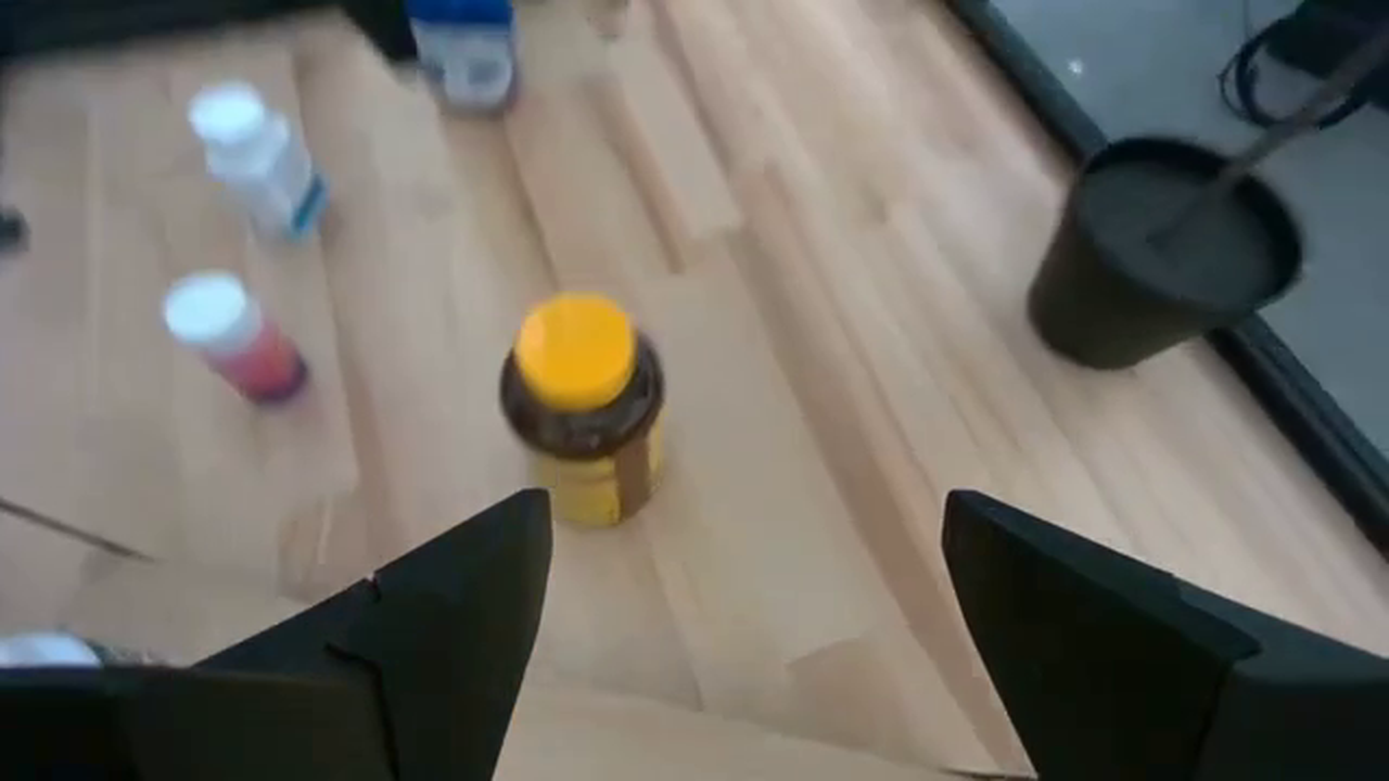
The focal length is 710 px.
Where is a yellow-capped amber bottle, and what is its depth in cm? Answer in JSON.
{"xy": [580, 372], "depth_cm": 27.2}
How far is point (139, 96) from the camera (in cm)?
51.2
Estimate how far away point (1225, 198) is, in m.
0.395
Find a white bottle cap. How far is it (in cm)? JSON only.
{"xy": [209, 304], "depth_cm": 34.4}
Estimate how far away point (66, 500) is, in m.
0.374
